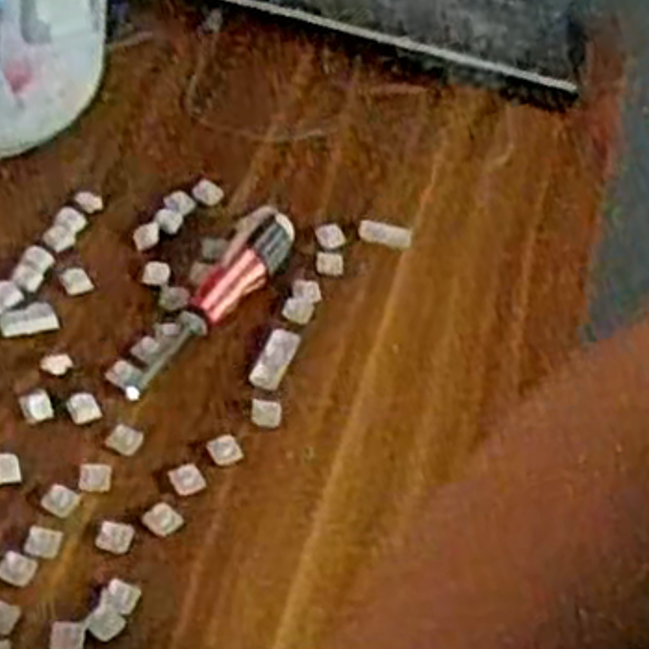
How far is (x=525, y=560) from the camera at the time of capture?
780 mm

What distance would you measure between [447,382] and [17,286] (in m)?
0.300

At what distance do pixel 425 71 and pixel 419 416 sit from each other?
0.368 metres

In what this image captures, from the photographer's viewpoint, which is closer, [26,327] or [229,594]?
[229,594]

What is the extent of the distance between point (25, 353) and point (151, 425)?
0.345 ft

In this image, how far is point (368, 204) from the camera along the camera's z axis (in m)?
1.136

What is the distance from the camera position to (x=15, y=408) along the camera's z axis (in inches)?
33.15

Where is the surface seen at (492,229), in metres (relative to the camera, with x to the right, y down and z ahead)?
(0.119, -0.068, 0.971)

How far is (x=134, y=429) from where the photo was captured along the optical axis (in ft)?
2.736

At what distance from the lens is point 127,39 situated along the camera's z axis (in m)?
1.111

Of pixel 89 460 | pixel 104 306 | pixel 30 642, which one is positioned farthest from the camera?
pixel 104 306

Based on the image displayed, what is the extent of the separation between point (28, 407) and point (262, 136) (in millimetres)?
351

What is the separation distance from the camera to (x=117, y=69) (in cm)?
109.6

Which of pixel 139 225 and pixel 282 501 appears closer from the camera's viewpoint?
pixel 282 501

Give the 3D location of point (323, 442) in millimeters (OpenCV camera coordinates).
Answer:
(-1, 77, 871)

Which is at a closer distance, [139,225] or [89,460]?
[89,460]

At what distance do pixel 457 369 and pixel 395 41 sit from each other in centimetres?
36.5

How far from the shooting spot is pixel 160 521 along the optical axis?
0.788 metres

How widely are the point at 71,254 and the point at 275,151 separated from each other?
0.226 m

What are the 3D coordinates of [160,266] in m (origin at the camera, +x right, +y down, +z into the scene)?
(-0.116, -0.041, 0.941)

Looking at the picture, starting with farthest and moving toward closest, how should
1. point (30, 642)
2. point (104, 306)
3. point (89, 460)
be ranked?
1. point (104, 306)
2. point (89, 460)
3. point (30, 642)

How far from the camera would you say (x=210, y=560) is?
77.9cm

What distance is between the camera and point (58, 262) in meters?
0.939
